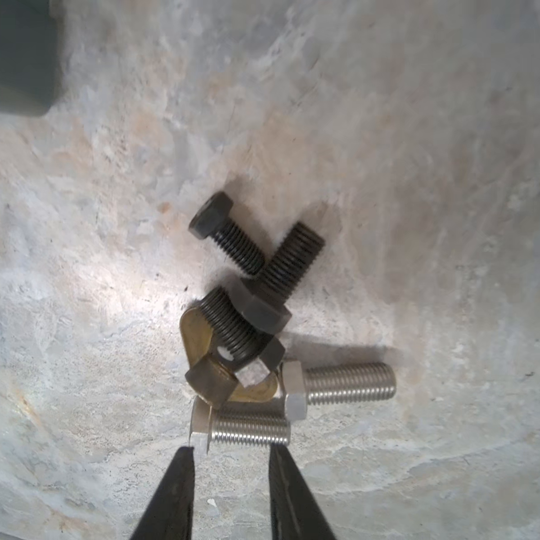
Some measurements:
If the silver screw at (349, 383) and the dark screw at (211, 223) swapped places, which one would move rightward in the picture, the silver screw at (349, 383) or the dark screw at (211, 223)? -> the dark screw
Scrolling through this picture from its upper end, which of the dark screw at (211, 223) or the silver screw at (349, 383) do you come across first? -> the dark screw
